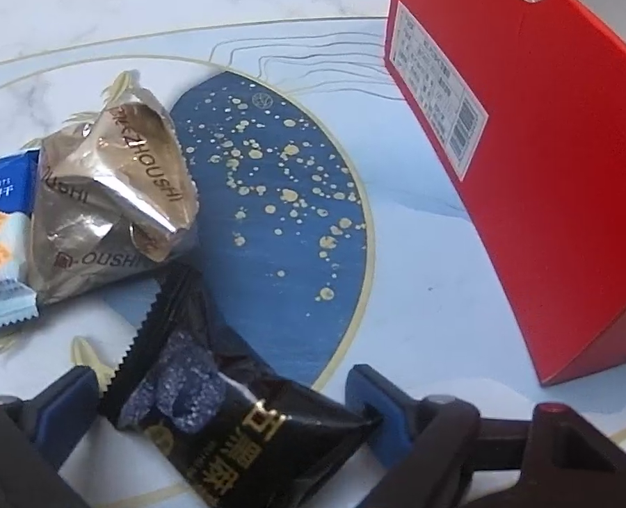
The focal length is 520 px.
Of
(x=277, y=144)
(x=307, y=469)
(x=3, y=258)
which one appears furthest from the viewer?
(x=277, y=144)

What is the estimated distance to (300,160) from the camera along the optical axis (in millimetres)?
234

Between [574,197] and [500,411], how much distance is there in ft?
0.252

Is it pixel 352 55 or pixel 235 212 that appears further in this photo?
pixel 352 55

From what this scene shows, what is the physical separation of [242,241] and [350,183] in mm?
57

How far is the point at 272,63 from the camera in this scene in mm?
281

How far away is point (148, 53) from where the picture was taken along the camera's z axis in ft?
0.918

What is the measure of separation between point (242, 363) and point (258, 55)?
21.6 cm

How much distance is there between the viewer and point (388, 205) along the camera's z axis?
0.728ft

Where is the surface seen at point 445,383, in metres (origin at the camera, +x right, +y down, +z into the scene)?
(0.048, 0.045, 0.174)

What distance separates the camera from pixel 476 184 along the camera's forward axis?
0.705ft

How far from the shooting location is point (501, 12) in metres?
0.170

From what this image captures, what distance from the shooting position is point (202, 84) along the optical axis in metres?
0.263

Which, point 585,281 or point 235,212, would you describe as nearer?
point 585,281

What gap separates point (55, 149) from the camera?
16.7cm

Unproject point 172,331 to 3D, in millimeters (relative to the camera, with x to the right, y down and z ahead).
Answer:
(-37, 21, 132)

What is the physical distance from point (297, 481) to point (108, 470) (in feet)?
0.225

